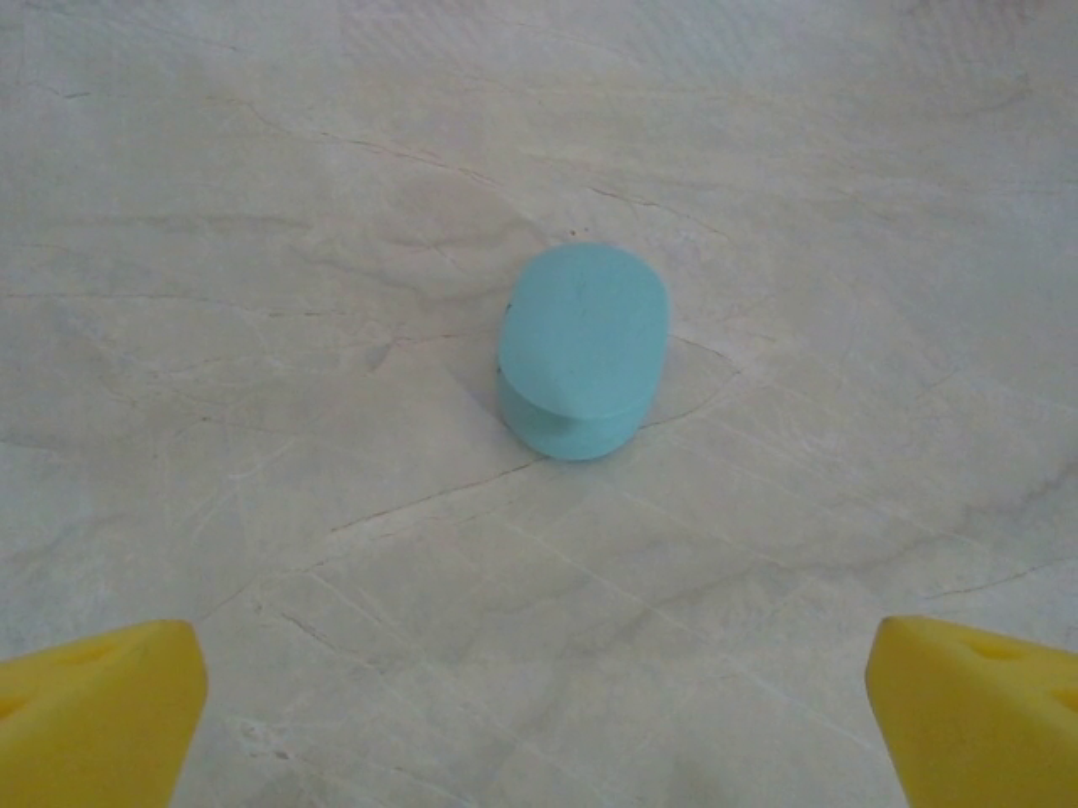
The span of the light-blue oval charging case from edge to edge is 1.5 in.
